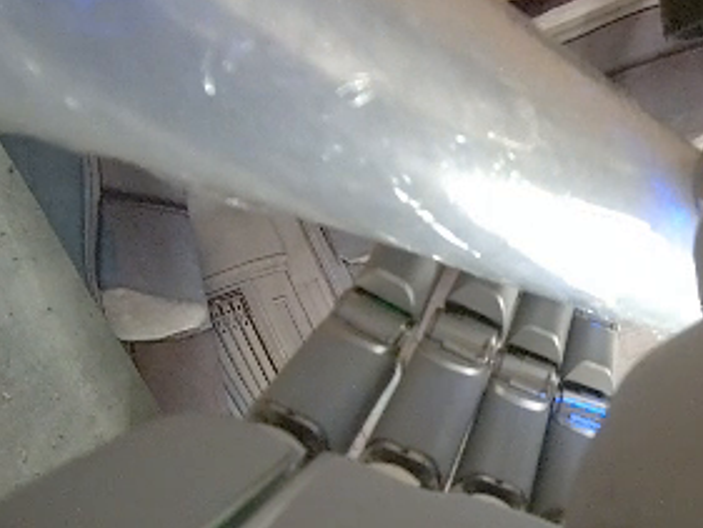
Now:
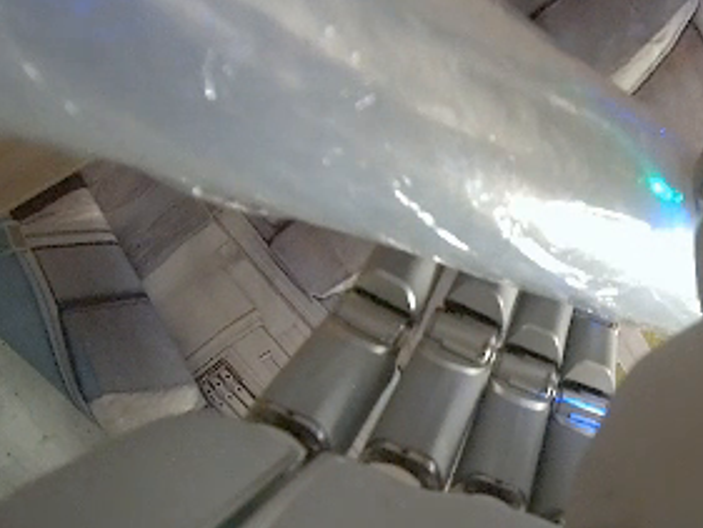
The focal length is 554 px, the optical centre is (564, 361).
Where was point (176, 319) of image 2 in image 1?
[207, 238]
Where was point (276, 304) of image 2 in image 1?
[305, 254]
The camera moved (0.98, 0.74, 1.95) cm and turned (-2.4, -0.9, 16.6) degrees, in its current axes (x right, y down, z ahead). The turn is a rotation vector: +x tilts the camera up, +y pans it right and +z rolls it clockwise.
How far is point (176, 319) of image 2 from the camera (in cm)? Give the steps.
In image 1: (207, 238)
Lens distortion: small, but non-square pixels can throw off triangulation
Depth by eye ≈ 60.4 cm
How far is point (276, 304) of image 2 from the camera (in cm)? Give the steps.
In image 1: (305, 254)
Lens distortion: small, but non-square pixels can throw off triangulation
Depth by eye ≈ 61.3 cm
